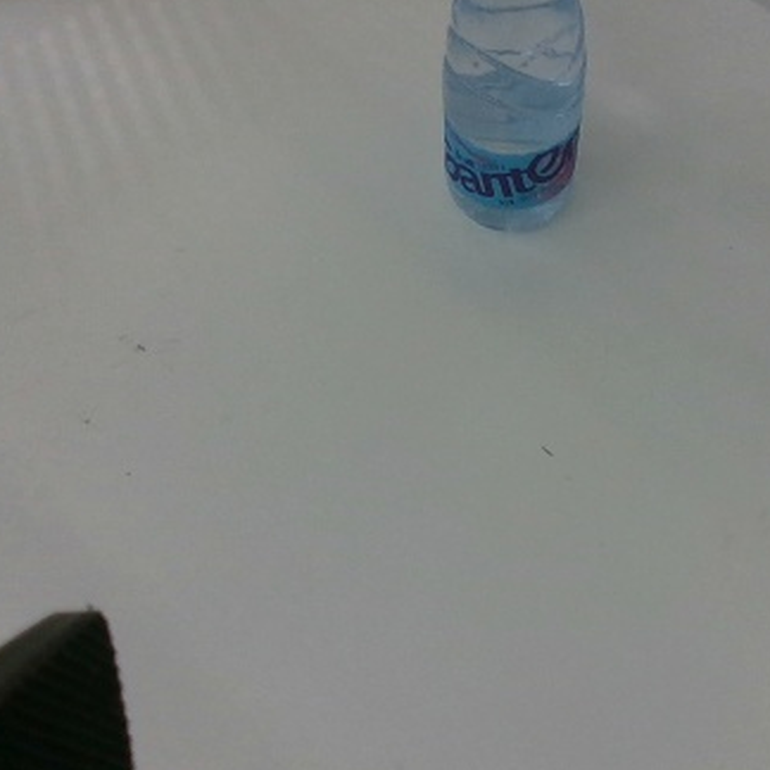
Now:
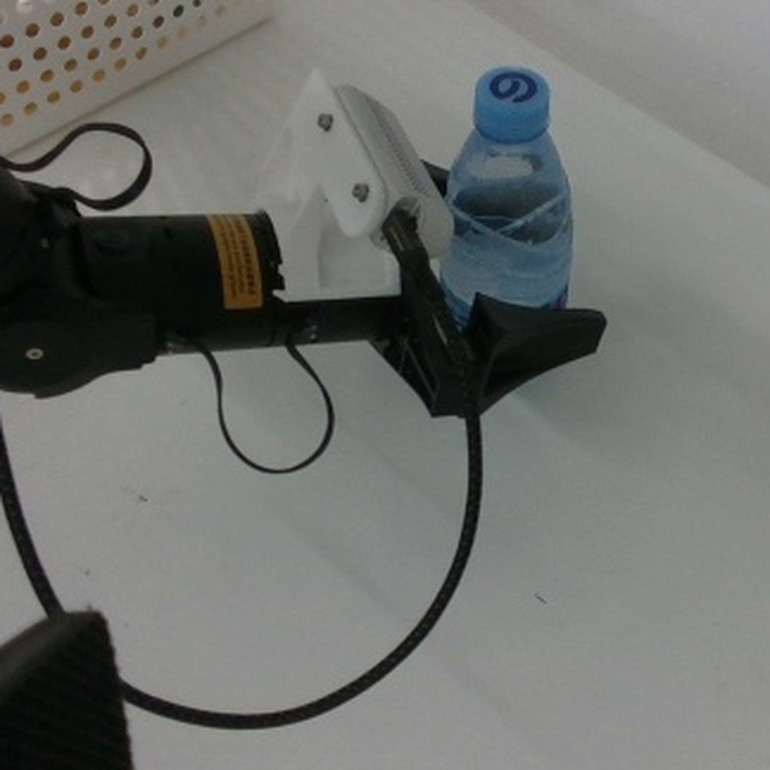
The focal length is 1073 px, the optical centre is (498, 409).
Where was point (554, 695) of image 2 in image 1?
[560, 544]
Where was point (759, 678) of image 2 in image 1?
[767, 529]
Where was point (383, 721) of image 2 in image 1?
[388, 568]
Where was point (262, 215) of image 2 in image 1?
moved
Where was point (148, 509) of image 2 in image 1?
[146, 358]
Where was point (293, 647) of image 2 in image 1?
[296, 496]
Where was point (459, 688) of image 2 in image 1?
[464, 536]
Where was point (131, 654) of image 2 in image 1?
[134, 502]
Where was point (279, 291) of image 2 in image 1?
moved
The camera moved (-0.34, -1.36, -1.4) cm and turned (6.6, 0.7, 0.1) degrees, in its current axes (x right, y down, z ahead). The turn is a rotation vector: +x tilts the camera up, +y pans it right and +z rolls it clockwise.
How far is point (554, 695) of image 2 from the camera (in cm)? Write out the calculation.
In image 1: (560, 544)
Lens distortion: small
Corrected for the turn = (560, 544) rotated by (-6.6, -0.7, -0.1) degrees = (548, 672)
Shift in y = 672 − 695 = -23 px
Pixels from centre = 672 − 409 = 263 px
Depth = (focal length × move down − pixels from centre × move ahead) ÷ shift = (1073 × (-1.36) − 263 × (-1.4)) ÷ (-23) = (-1459.28 − (-368.2)) ÷ (-23) = -1091.08 ÷ (-23) = 47.4 cm
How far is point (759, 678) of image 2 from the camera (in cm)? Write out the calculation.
In image 1: (767, 529)
Lens distortion: small
Corrected for the turn = (767, 529) rotated by (-6.6, -0.7, -0.1) degrees = (759, 655)
Shift in y = 655 − 678 = -23 px
Pixels from centre = 655 − 409 = 246 px
Depth = (focal length × move down − pixels from centre × move ahead) ÷ shift = (1073 × (-1.36) − 246 × (-1.4)) ÷ (-23) = (-1459.28 − (-344.4)) ÷ (-23) = -1114.88 ÷ (-23) = 48.5 cm
